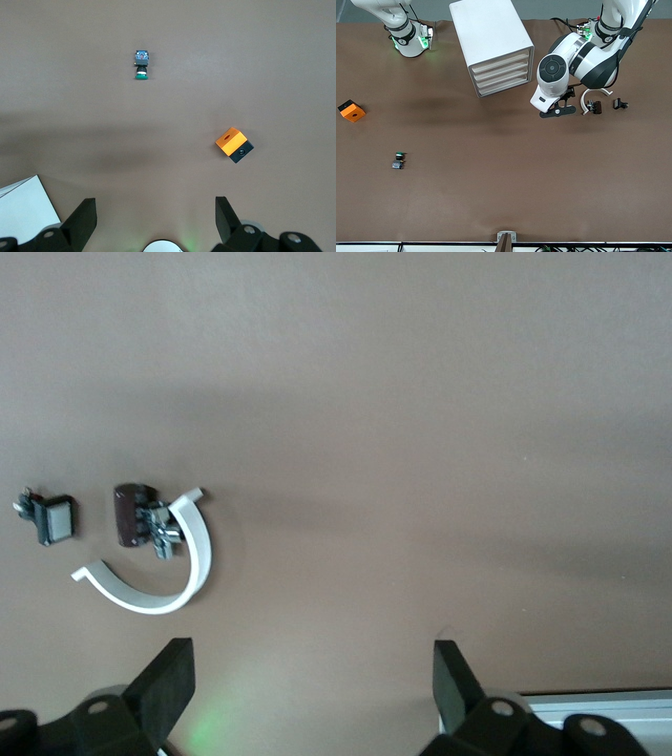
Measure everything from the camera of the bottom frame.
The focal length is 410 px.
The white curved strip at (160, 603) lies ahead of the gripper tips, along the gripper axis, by 27.6 cm.
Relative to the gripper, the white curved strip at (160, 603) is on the left.
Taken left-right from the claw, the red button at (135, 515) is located 19.1 cm left.
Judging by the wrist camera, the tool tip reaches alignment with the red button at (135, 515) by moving up.
